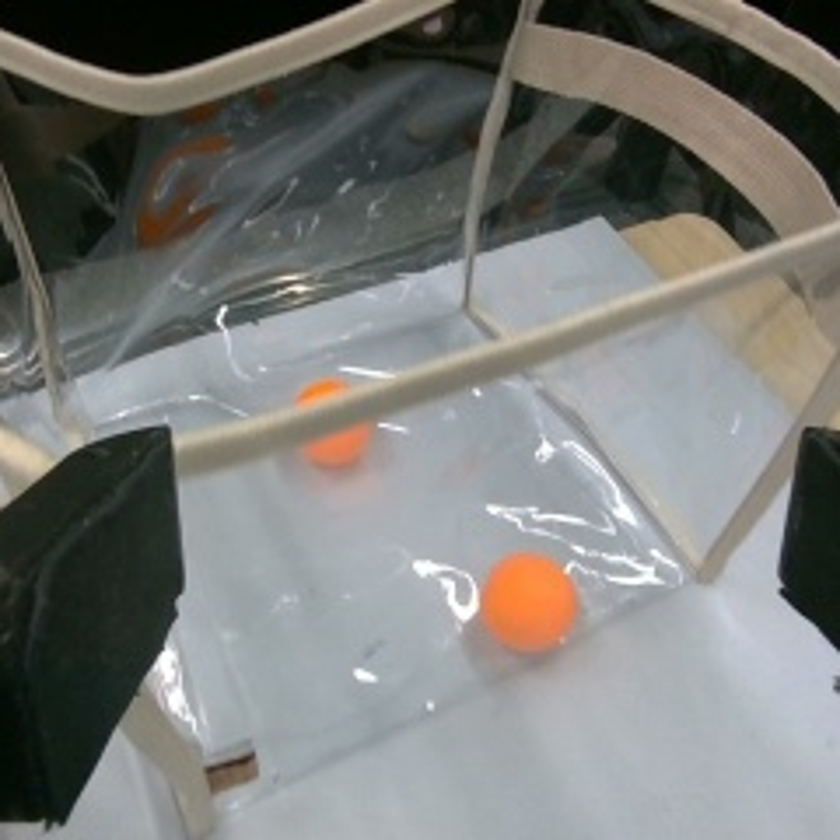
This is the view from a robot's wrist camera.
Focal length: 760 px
### how wide the orange ball @ (530, 603) is? No need to be exact.
Something like 4 centimeters.

### Estimate the distance from the camera to the orange ball @ (530, 603). No need to be exact.
32 centimeters.

